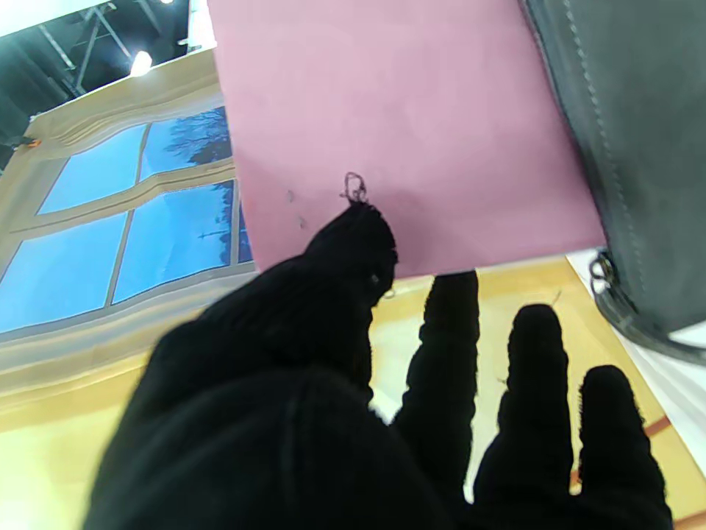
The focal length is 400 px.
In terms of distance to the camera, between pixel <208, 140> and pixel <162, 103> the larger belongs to pixel <162, 103>.
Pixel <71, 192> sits 85.0 centimeters from the camera.
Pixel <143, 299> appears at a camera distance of 62.5 centimeters.
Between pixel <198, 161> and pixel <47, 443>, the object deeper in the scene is pixel <198, 161>.
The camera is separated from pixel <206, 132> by 87.0 centimeters.
